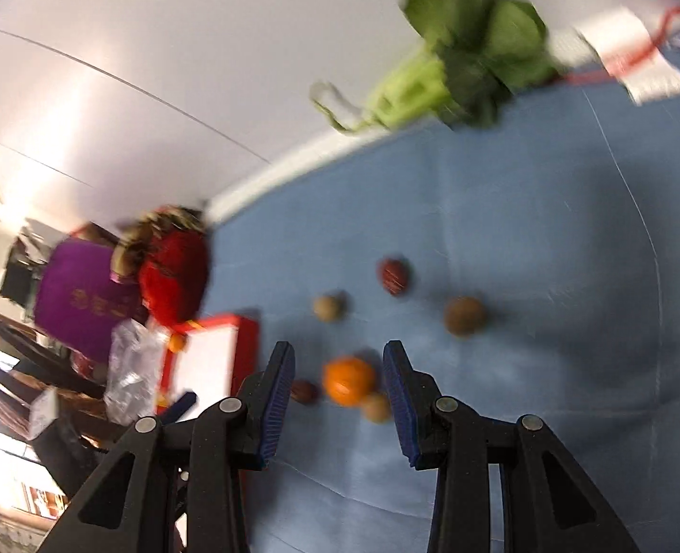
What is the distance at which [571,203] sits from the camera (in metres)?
0.13

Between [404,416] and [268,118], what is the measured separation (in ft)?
1.14

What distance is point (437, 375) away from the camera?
0.17 m

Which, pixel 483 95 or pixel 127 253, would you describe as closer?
pixel 483 95

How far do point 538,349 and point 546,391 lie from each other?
0.02 metres

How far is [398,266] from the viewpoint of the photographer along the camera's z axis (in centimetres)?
19.4

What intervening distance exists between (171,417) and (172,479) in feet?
0.62

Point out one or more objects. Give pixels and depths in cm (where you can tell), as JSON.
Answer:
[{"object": "leafy green vegetable", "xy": [453, 74], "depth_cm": 16.1}, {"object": "red pouch", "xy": [174, 274], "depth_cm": 39.4}, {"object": "clear plastic bag", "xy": [130, 369]}, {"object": "orange", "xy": [349, 380], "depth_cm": 18.4}, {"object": "red-rimmed white box", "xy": [209, 358], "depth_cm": 35.8}, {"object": "purple box", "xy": [81, 304]}]

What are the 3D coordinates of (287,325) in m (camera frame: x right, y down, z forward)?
(-0.050, 0.046, 0.272)

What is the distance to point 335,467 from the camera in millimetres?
189

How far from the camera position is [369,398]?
180 millimetres

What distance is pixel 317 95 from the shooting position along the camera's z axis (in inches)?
10.81

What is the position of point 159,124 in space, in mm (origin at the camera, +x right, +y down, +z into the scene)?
(-255, -215, 314)

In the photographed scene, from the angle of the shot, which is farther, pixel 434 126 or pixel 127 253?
pixel 127 253

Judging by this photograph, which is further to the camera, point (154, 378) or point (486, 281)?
point (154, 378)

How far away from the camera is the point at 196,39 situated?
19.3 centimetres

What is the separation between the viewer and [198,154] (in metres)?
0.39

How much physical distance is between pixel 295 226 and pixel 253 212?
10.9 cm
